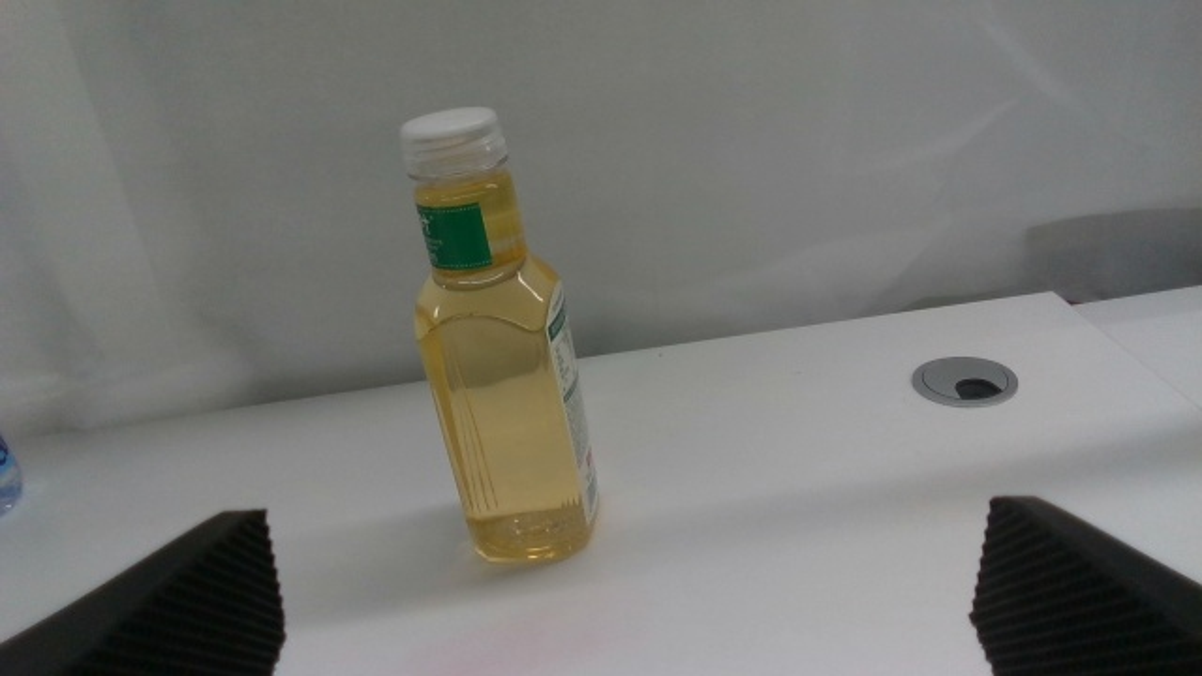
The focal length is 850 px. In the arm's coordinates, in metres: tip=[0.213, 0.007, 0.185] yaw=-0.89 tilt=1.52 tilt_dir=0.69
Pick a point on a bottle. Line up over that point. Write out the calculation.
Bottle: pixel (491, 318)
Going straight down, the gripper lands: below the picture
Offset right in the picture ≈ -0.054 m
Offset up in the picture ≈ 0.211 m
Picture right, in the arm's axes = (cos(yaw), sin(yaw)) = (cos(-0.89), sin(-0.89)) = (0.629, -0.777)
Picture up, in the arm's axes = (-sin(yaw), cos(yaw)) = (0.777, 0.629)
Move = offset right · picture right + offset up · picture up = -0.054 · (0.629, -0.777) + 0.211 · (0.777, 0.629) = (0.130, 0.175) m
New position = tip + move = (0.213, 0.007) + (0.130, 0.175) = (0.343, 0.182) m
Length of the move = √(0.130² + 0.175²) = 0.218 m
Lined up already (within 0.02 m)? 0.218 ≥ 0.02, so no
